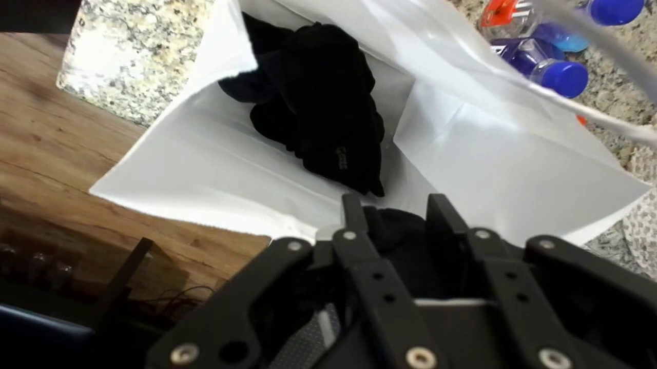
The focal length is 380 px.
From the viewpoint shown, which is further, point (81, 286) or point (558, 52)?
point (81, 286)

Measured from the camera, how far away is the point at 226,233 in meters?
1.46

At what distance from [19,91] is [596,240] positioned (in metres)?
1.57

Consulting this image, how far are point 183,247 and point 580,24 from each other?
1.44 m

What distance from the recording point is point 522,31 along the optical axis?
1.250 ft

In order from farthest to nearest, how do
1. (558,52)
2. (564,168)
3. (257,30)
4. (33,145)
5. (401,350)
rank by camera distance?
(33,145) → (257,30) → (558,52) → (564,168) → (401,350)

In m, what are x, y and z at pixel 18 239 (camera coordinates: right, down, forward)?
(-1.142, 0.199, 1.376)

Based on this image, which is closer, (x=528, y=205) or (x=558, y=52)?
(x=528, y=205)

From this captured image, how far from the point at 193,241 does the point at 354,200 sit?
1426 millimetres

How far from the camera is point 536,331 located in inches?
2.99

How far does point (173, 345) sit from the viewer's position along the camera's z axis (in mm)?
81

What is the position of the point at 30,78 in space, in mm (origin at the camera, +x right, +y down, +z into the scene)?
(-961, -342, 1205)

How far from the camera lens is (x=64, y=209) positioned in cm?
136.5

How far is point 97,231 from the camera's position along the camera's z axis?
4.612ft

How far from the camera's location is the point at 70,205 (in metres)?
1.36

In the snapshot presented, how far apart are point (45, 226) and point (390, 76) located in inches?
57.98

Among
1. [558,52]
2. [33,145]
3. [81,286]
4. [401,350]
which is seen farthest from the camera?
[81,286]

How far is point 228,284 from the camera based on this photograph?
101mm

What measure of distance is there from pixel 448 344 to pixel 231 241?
1467 mm

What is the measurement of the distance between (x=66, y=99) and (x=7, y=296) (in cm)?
63.3

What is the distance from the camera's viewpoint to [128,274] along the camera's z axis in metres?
1.24

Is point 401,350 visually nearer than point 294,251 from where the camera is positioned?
Yes

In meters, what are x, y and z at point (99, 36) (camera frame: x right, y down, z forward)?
(-0.258, -0.166, 0.420)
